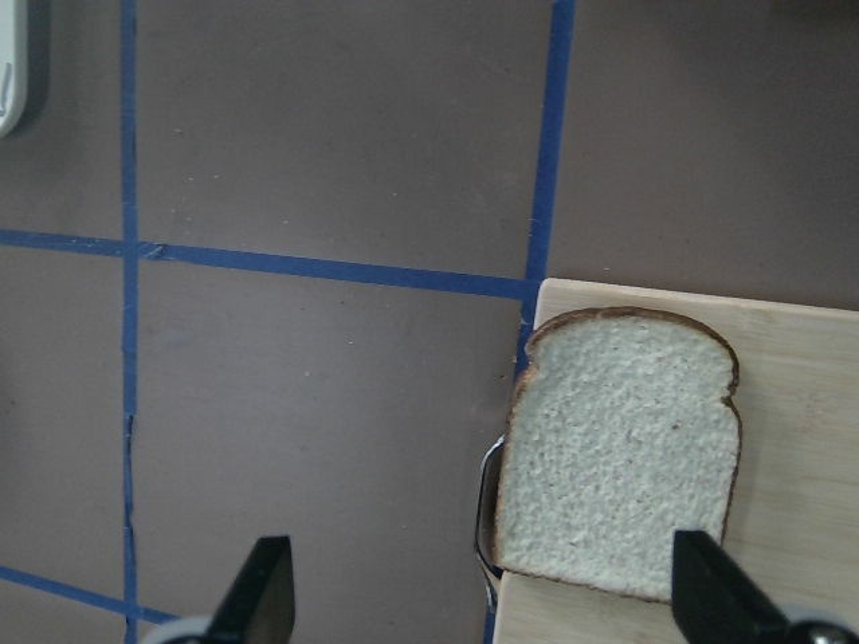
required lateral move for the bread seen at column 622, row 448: Right
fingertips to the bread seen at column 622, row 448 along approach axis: 12 centimeters
